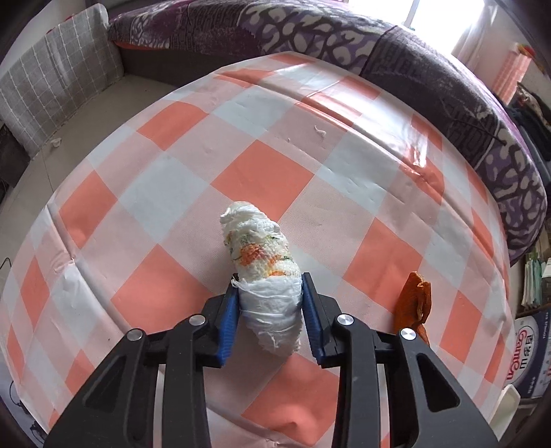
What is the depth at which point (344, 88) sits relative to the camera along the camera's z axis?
0.218 meters

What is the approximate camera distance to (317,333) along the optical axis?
7.5cm

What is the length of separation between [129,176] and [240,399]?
0.602 ft

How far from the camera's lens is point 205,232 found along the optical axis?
0.442 feet

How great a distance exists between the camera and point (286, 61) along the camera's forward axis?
245 millimetres

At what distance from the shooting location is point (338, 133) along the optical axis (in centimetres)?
17.0

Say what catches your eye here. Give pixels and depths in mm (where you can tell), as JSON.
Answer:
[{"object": "crumpled white tissue wad", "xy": [263, 262], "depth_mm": 101}, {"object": "orange-and-white checked tablecloth", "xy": [262, 176], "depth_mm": 153}, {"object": "grey checked cushion", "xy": [55, 90]}]

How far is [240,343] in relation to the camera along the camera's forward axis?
0.111 m

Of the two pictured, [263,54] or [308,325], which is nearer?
[308,325]

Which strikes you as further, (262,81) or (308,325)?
(262,81)

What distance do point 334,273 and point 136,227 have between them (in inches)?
5.57

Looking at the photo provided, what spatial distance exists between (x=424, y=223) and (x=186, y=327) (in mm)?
187

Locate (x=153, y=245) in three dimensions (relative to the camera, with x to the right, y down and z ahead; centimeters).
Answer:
(-8.0, 1.1, 12.8)

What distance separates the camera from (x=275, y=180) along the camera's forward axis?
152 millimetres

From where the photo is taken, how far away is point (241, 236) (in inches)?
4.19

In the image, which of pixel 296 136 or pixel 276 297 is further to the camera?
pixel 296 136

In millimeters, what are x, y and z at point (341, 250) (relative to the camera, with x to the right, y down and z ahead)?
(47, 15, 138)

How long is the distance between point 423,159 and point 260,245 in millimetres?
198
